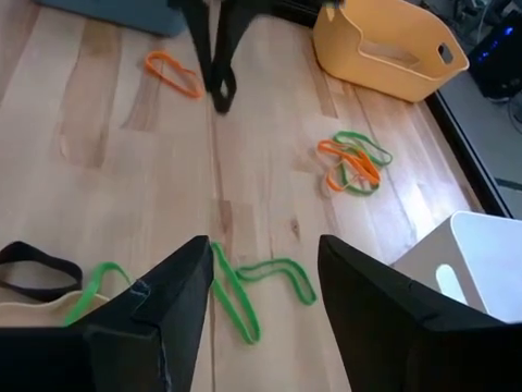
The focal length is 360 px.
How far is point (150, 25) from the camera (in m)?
0.398
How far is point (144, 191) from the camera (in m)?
0.292
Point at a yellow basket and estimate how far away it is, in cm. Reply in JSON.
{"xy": [387, 48], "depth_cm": 56.8}
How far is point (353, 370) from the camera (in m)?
0.084
